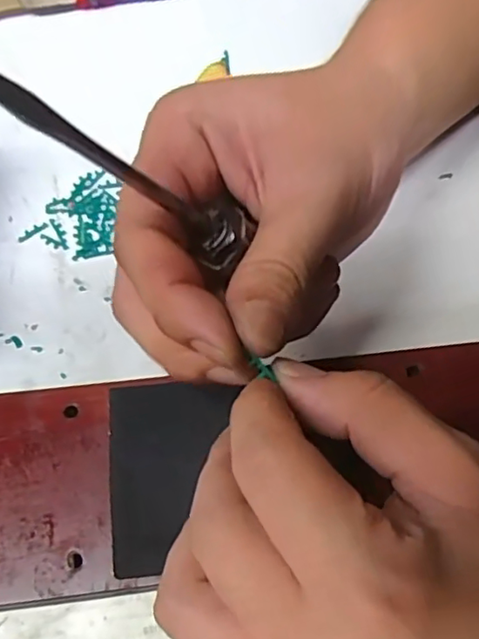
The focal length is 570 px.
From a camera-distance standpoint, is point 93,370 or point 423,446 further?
point 93,370

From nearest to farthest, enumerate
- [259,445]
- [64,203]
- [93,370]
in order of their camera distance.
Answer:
1. [259,445]
2. [93,370]
3. [64,203]

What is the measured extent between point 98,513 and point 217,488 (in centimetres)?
8.9

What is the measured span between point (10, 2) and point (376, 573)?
0.372m

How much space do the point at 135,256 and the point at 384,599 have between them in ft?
0.375

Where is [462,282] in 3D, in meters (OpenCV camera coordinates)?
(0.109, -0.015, 0.279)

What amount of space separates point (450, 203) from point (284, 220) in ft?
0.527

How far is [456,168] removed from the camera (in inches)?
12.28

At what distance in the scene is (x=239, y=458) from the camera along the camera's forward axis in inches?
5.28

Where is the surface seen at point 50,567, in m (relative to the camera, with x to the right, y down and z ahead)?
(-0.070, 0.094, 0.205)

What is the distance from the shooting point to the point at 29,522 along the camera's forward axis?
0.215m

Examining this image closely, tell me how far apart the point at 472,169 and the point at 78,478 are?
24.6 centimetres

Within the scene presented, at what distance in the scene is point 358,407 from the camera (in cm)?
15.1

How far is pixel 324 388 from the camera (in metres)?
0.158

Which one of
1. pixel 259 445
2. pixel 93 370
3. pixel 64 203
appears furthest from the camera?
pixel 64 203

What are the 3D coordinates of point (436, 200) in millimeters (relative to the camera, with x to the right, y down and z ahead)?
(102, -56, 305)

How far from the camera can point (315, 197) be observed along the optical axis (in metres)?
0.178

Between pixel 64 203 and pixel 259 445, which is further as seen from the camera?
pixel 64 203

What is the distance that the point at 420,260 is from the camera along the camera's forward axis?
0.944 feet

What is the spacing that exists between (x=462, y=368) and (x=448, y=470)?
103 mm

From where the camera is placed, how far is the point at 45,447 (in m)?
0.229

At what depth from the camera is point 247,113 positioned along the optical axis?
194mm
